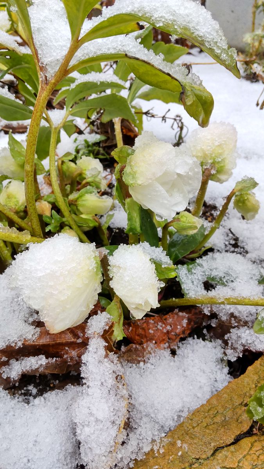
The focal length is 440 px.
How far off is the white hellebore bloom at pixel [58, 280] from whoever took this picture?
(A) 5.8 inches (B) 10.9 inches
(B) 10.9 inches
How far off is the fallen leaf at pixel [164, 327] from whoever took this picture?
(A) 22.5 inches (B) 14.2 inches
(B) 14.2 inches
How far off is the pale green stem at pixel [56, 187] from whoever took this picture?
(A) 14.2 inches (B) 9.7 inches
(A) 14.2 inches
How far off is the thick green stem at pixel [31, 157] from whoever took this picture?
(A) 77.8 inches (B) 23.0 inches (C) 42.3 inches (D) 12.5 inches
(D) 12.5 inches
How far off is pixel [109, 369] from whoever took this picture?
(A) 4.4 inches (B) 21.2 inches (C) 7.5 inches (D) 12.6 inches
(D) 12.6 inches
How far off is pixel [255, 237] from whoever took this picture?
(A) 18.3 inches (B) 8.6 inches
(A) 18.3 inches
